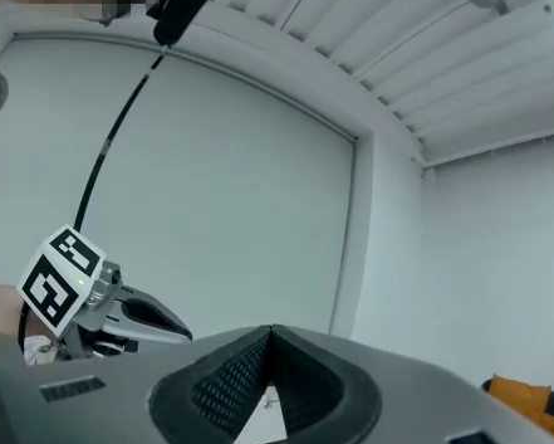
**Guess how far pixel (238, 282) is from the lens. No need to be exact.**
The camera is 1.09 metres from pixel (238, 282).

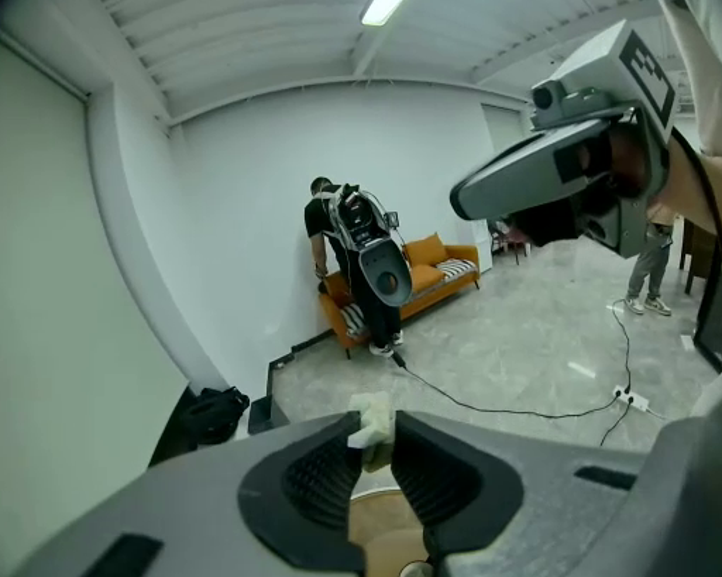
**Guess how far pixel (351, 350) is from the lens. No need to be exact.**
The camera is 2.09 metres from pixel (351, 350).

